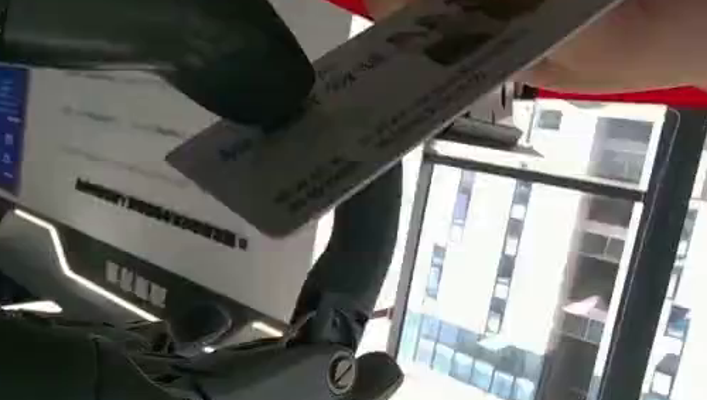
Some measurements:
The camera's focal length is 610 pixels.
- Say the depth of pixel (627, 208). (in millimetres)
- 3306 millimetres
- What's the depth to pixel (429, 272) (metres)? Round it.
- 3.84 metres
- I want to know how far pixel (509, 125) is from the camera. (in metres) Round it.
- 1.29 metres
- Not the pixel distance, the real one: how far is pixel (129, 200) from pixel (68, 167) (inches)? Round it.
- 27 inches
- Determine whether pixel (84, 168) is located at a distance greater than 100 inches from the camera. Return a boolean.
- true
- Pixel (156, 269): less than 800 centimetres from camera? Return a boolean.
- true
